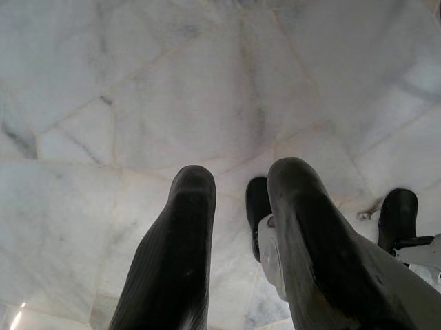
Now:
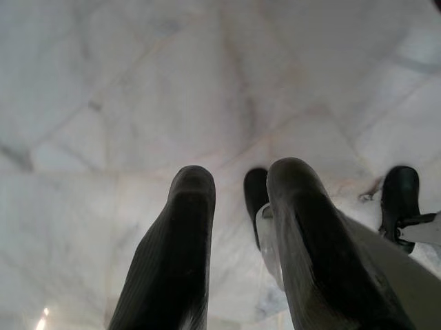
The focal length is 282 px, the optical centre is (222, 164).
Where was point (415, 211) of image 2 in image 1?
[412, 233]
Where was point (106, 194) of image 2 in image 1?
[107, 189]
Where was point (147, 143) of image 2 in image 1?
[154, 142]
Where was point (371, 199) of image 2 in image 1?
[369, 218]
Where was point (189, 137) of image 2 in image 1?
[196, 140]
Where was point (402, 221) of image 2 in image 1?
[398, 242]
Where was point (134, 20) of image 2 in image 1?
[154, 21]
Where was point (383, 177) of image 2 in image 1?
[383, 197]
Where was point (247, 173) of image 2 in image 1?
[250, 181]
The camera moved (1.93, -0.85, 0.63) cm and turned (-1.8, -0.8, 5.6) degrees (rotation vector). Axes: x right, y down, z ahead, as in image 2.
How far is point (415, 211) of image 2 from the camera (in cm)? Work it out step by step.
Same point in image 1: (412, 233)
Lens distortion: small
With the camera's turn undone = (412, 233) rotated by (1.8, 0.8, -5.6) degrees = (422, 205)
Shift in x = 422 - 415 = 7 px, too small to triangulate
Depth ~ 58.9 cm
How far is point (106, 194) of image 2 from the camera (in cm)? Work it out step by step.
Same point in image 1: (107, 189)
Lens distortion: small
With the camera's turn undone = (107, 189) rotated by (1.8, 0.8, -5.6) degrees = (114, 191)
Shift in x = 114 - 106 = 8 px, too small to triangulate
Depth ~ 68.5 cm
